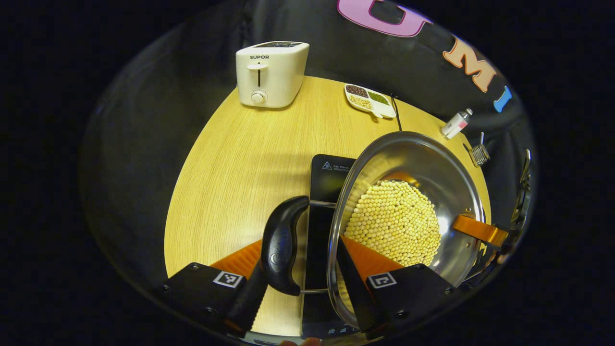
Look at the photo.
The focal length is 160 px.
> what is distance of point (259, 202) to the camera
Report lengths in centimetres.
21.0 centimetres.
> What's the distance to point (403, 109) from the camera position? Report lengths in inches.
16.6 inches.
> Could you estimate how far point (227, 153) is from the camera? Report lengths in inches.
9.5 inches.
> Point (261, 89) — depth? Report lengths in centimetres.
24.0 centimetres.
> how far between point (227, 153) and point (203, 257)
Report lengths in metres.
0.198 metres.
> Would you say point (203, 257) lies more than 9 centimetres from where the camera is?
Yes.
